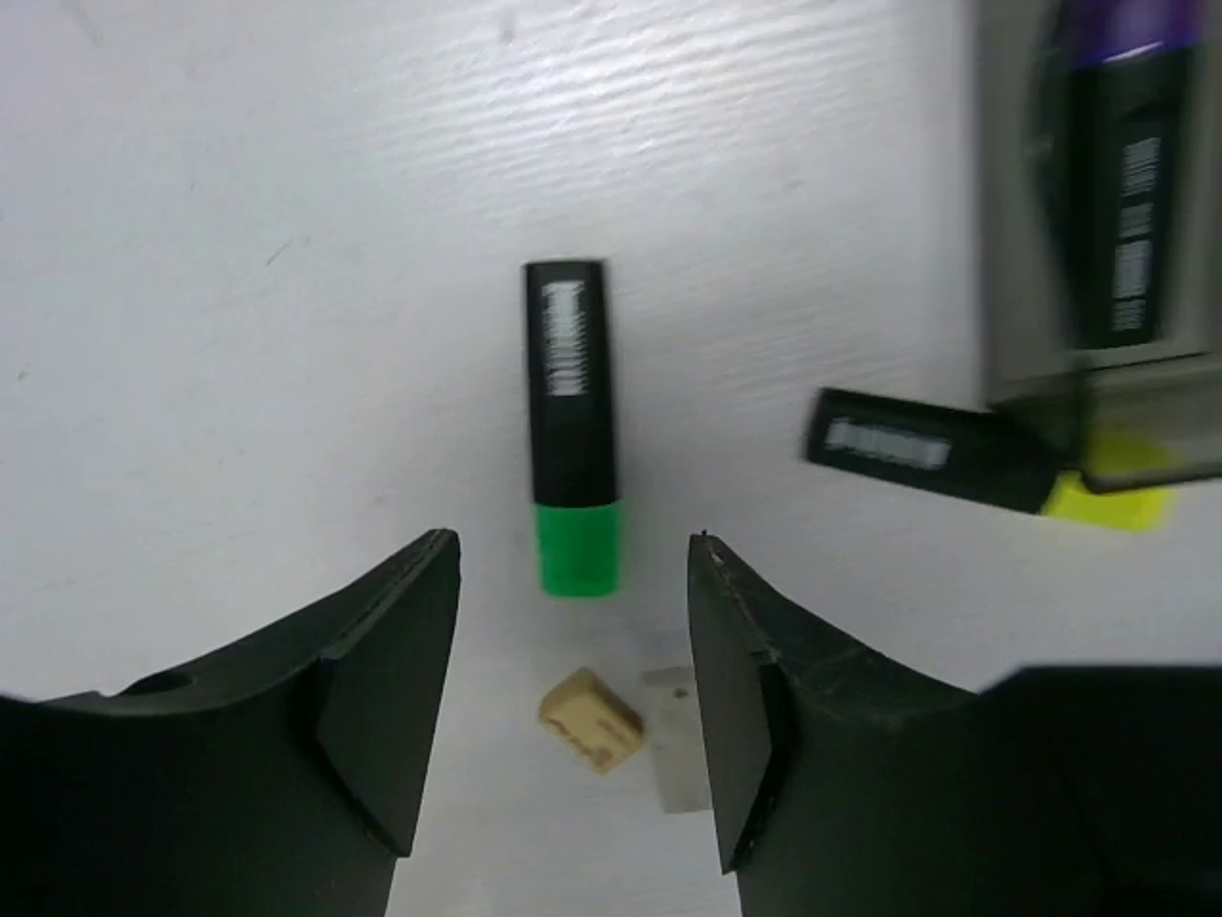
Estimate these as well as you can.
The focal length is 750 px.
Measure the green highlighter at (575, 449) for me, longest side.
A) 4.1 inches B) 6.2 inches C) 2.6 inches D) 1.7 inches
A

Grasp planning: width of the green highlighter at (575, 449)?
1.0 inches.

Say the depth of the green highlighter at (575, 449).
A) 28.1 inches B) 15.8 inches C) 8.9 inches D) 5.0 inches
C

The yellow highlighter at (955, 453) from the green highlighter at (575, 449), distance?
A) 6.6 inches B) 4.4 inches
B

